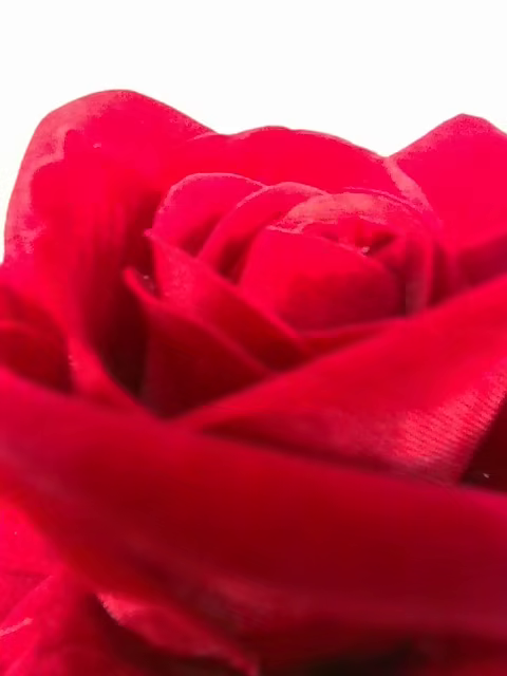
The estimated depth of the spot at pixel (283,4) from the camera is 14 cm.
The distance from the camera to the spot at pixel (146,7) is 14 cm.
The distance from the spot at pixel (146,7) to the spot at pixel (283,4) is 5 cm.
